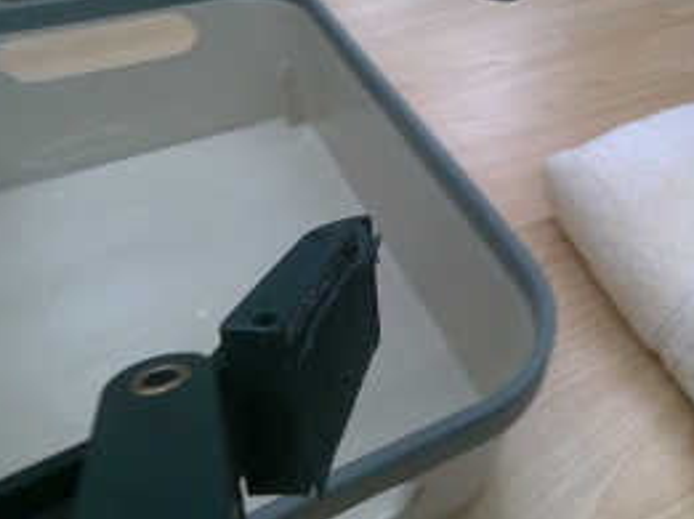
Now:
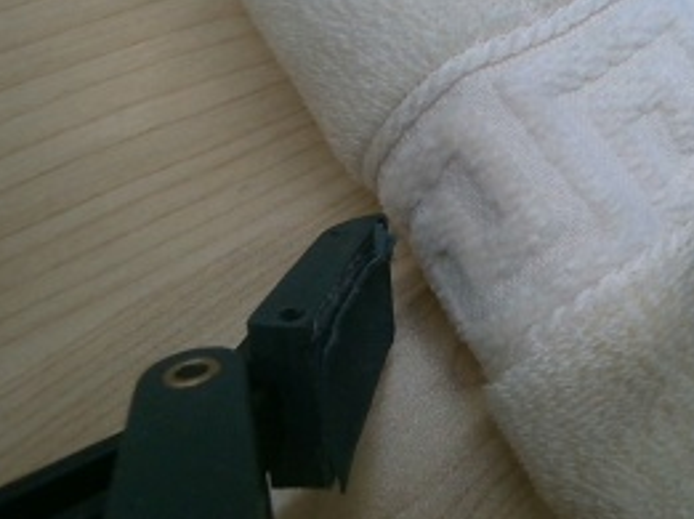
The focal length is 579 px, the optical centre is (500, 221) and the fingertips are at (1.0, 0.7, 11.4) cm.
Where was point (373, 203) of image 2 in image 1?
[652, 355]
